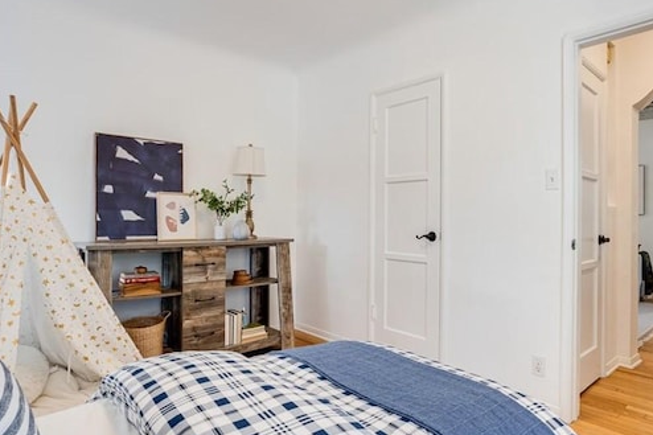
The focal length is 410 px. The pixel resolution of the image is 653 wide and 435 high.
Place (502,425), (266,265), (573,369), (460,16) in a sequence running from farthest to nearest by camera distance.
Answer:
1. (266,265)
2. (460,16)
3. (573,369)
4. (502,425)

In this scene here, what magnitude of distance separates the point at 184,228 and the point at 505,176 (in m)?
2.37

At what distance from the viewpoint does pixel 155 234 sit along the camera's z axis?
10.4ft

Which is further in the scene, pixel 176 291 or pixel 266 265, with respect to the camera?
pixel 266 265

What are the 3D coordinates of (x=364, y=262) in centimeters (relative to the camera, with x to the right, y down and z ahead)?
(32, 38, 344)

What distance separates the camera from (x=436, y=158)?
2.88 m

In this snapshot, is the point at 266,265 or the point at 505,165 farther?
the point at 266,265

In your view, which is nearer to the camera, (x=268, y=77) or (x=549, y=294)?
(x=549, y=294)

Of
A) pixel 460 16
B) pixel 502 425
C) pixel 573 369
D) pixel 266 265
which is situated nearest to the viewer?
pixel 502 425

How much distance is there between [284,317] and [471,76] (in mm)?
2236

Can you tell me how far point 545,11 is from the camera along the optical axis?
231 centimetres

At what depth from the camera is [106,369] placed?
2015 millimetres

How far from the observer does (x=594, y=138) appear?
108 inches

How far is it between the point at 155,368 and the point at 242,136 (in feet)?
9.46

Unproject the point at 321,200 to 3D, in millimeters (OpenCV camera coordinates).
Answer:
(-37, -158, 3854)

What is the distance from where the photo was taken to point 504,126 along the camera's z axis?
250 cm

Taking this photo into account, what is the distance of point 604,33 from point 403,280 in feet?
6.43

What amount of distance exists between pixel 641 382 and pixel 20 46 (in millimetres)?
4665

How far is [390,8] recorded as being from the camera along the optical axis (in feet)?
9.22

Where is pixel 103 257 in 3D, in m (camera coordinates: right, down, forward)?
(-1.34, 0.24, 2.58)

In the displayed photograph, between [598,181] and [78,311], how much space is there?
324cm

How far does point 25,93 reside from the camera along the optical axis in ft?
9.17

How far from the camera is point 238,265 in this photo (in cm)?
368
